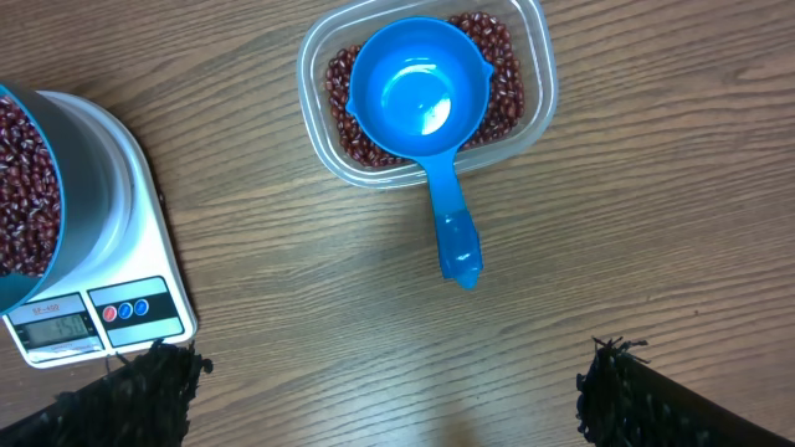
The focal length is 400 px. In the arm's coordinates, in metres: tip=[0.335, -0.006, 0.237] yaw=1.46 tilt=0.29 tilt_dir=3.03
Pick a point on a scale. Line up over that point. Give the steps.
Scale: pixel (117, 306)
Where the gripper would land: (395, 222)
Gap right in the image ≈ -0.234 m
Gap up in the image ≈ -0.068 m
Image right, in the arm's axes = (cos(yaw), sin(yaw)) = (cos(1.46), sin(1.46)) = (0.111, 0.994)
Image up, in the arm's axes = (-sin(yaw), cos(yaw)) = (-0.994, 0.111)
Move = gap right × image right + gap up × image up = -0.234 × (0.111, 0.994) + (-0.068) × (-0.994, 0.111) = (0.042, -0.240) m
Target = tip + move = (0.335, -0.006) + (0.042, -0.240) = (0.377, -0.246) m
Length of the move = √(0.042² + (-0.240)²) = 0.244 m
Lined up before the move (within 0.02 m)? 0.244 ≥ 0.02, so no
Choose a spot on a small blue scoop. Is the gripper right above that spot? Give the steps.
Small blue scoop: pixel (420, 76)
Where the gripper would land: (395, 222)
Gap right in the image ≈ 0.018 m
Gap up in the image ≈ 0.113 m
Image right, in the arm's axes = (cos(yaw), sin(yaw)) = (cos(1.46), sin(1.46)) = (0.111, 0.994)
Image up, in the arm's axes = (-sin(yaw), cos(yaw)) = (-0.994, 0.111)
Move = gap right × image right + gap up × image up = 0.018 × (0.111, 0.994) + 0.113 × (-0.994, 0.111) = (-0.110, 0.030) m
Target = tip + move = (0.335, -0.006) + (-0.110, 0.030) = (0.225, 0.024) m
Length of the move = √((-0.110)² + 0.030²) = 0.114 m
Lined up (within 0.02 m)? 0.114 ≥ 0.02, so no
